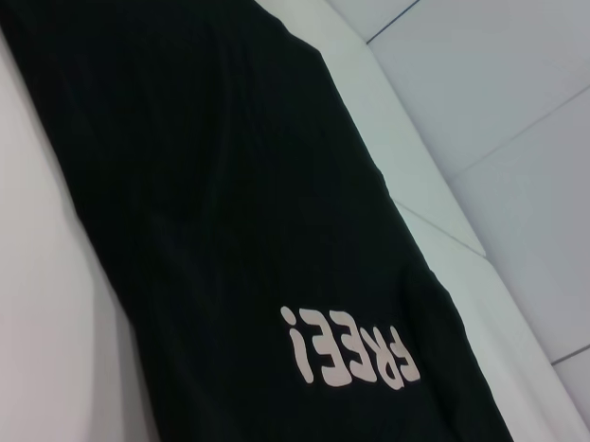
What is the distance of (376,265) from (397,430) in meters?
0.177

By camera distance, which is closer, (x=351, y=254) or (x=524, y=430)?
(x=351, y=254)

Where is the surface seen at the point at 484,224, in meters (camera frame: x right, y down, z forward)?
(0.345, 0.007, 1.058)

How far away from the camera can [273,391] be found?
310 mm

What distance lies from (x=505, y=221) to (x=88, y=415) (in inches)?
37.05

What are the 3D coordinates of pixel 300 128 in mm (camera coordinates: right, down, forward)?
(6, -95, 587)

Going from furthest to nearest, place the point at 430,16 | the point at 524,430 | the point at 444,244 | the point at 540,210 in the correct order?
the point at 430,16
the point at 540,210
the point at 444,244
the point at 524,430

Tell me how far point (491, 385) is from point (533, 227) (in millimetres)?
459

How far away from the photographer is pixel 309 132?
0.604m

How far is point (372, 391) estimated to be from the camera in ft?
1.318

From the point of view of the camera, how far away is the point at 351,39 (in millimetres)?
1158

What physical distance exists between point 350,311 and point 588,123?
751 millimetres

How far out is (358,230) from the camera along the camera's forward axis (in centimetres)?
55.6

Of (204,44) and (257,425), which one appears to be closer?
(257,425)

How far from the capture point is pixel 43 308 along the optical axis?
0.228 meters

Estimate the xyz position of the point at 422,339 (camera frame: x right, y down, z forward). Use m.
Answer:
(0.114, 0.106, 0.516)

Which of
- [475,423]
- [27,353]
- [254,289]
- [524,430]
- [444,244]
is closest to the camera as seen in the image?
[27,353]

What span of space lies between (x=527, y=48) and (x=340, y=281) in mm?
824

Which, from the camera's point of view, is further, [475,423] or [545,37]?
[545,37]

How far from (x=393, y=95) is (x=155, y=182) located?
93.6cm

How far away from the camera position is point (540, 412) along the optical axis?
0.722m

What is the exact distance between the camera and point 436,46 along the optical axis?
1197mm

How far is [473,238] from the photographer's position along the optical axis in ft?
3.329
